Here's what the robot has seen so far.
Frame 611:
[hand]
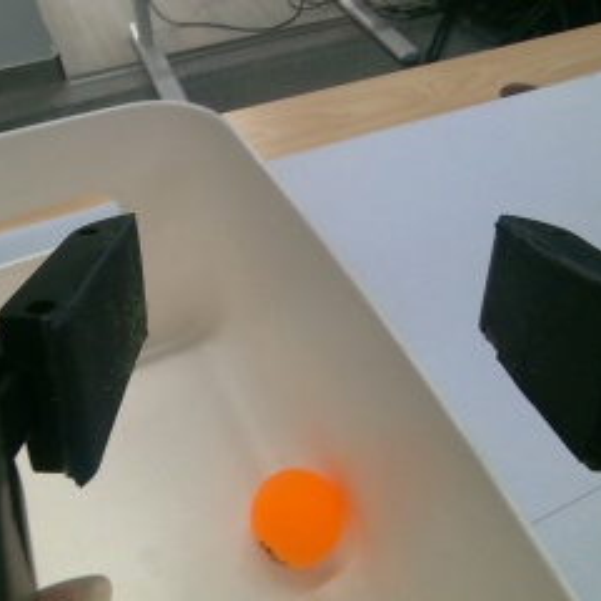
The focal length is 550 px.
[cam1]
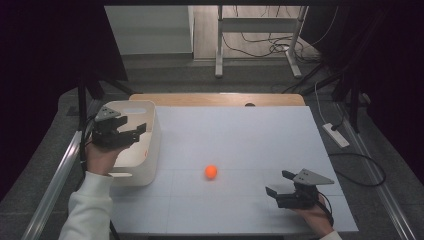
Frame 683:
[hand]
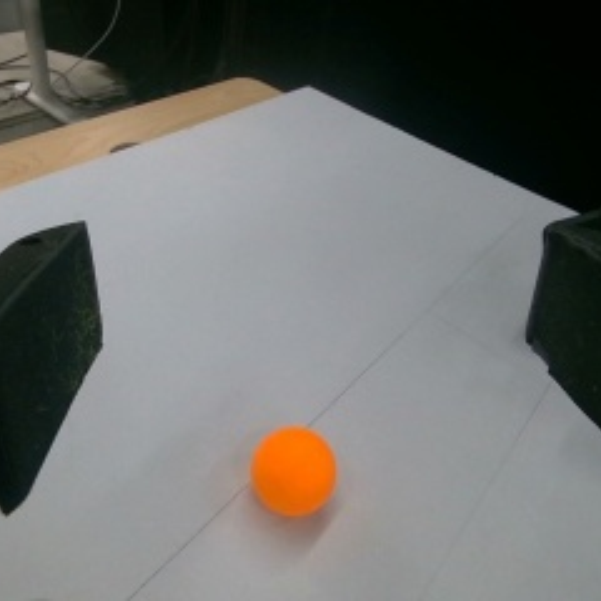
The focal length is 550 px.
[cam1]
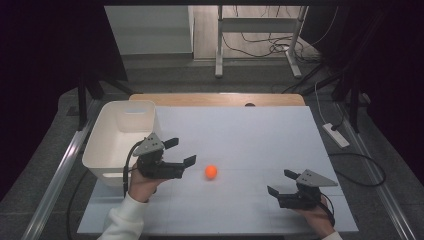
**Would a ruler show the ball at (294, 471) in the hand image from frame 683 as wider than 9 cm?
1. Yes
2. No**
2

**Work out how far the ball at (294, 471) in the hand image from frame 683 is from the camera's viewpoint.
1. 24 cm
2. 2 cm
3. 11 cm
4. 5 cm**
1

